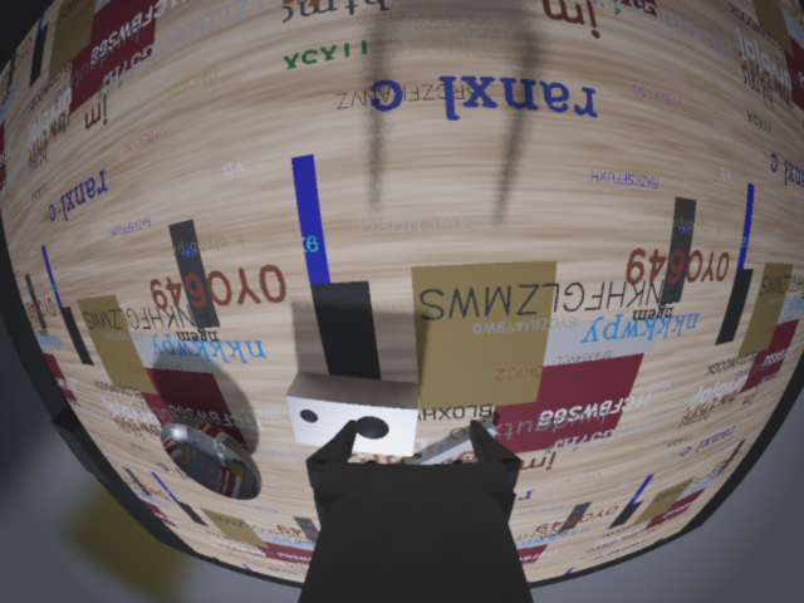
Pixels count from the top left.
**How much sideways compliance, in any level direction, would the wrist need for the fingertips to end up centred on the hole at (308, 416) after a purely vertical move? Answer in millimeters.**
73 millimetres

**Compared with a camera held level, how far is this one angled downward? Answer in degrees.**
66 deg

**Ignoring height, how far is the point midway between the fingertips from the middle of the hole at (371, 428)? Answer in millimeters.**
38 millimetres

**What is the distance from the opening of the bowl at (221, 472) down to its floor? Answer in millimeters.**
23 millimetres

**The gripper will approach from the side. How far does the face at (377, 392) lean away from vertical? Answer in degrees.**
0 deg

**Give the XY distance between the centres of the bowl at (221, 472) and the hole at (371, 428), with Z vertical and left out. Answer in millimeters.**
187 millimetres

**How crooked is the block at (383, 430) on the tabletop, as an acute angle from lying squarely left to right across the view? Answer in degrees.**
3 deg

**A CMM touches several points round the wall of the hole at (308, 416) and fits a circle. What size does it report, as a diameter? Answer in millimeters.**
13 millimetres

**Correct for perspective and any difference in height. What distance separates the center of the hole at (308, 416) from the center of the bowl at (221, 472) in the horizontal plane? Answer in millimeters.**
154 millimetres

